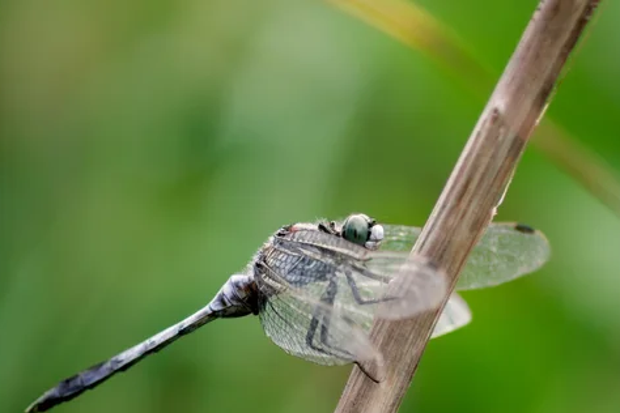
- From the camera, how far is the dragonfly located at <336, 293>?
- The camera is 12.8 centimetres from the dragonfly located at <336, 293>.
